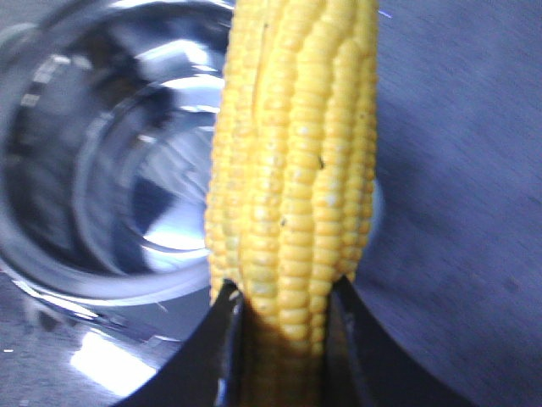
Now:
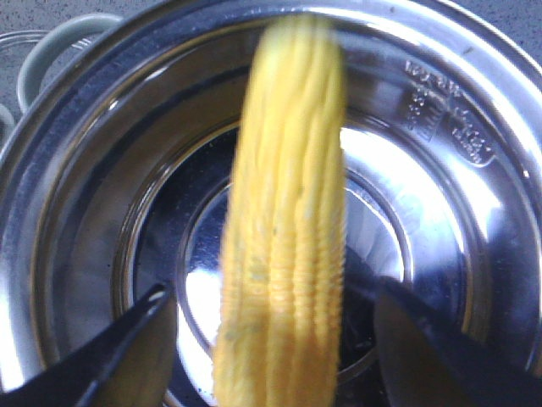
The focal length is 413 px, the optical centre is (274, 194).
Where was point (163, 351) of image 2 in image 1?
on the gripper
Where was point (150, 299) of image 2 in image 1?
on the gripper
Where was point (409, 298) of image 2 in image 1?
on the gripper
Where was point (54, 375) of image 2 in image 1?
on the gripper
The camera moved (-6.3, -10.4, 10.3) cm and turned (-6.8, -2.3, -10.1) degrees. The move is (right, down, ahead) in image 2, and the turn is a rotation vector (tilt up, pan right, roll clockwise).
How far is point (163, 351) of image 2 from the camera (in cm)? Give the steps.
In image 1: it moves with the camera, so can't triangulate
Estimated depth ≈ 10.1 cm
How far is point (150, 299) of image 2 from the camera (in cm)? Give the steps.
In image 1: it moves with the camera, so can't triangulate
Estimated depth ≈ 10.0 cm
